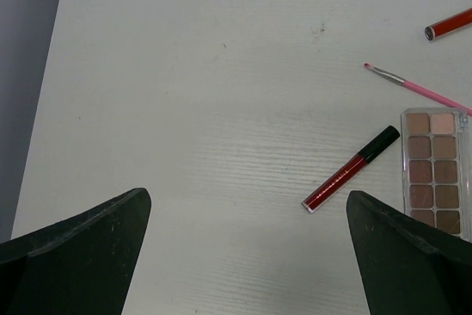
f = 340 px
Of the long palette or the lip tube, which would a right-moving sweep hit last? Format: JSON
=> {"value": "the long palette"}
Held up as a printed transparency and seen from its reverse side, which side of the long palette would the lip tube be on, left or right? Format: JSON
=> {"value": "right"}
